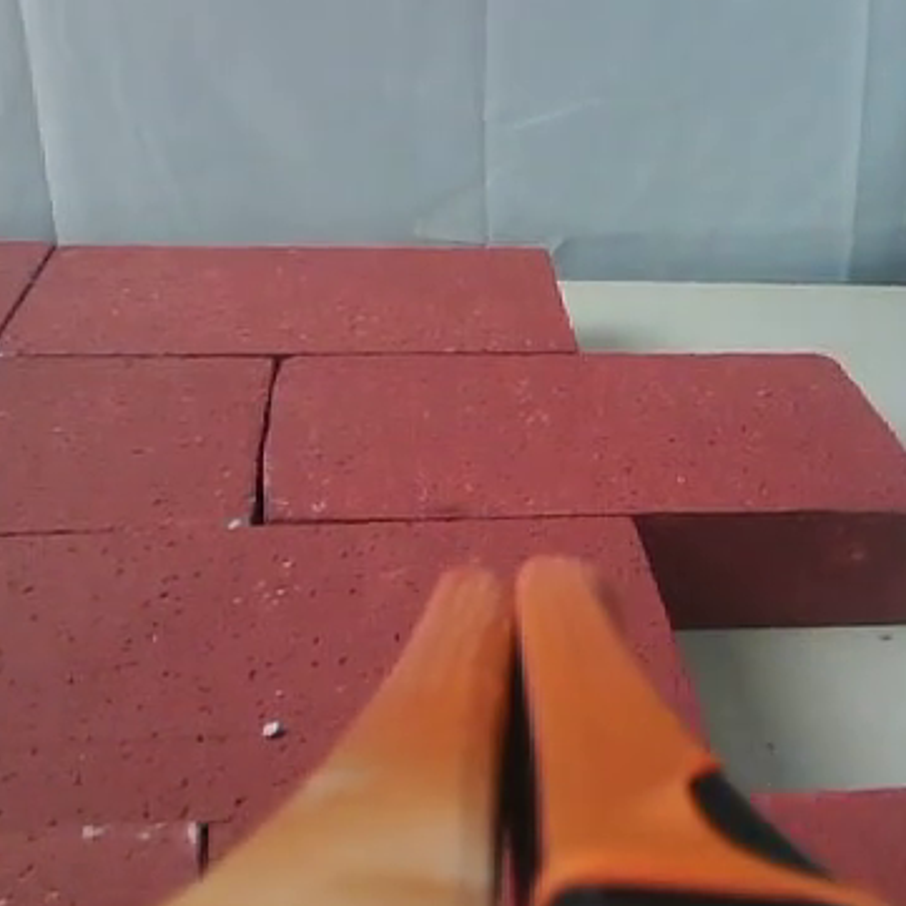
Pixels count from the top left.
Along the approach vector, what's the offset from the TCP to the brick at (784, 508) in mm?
269 mm
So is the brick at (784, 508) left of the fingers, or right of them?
right
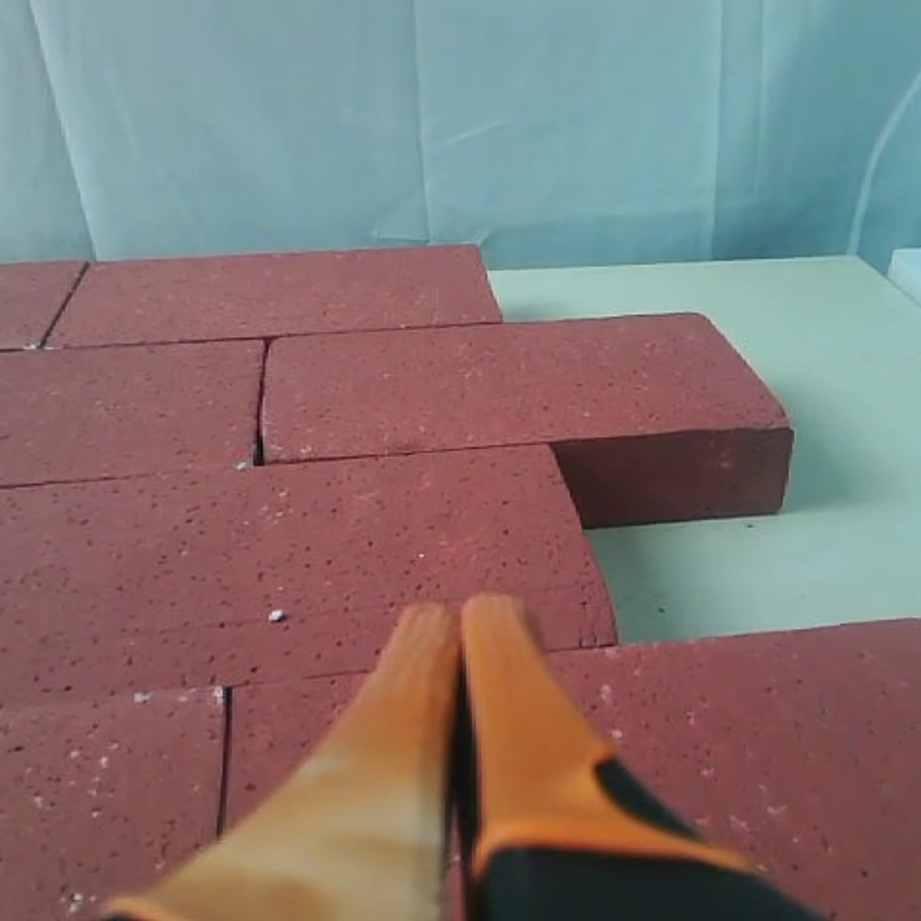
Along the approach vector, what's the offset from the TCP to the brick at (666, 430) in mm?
280 mm
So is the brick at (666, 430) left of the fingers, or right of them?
right
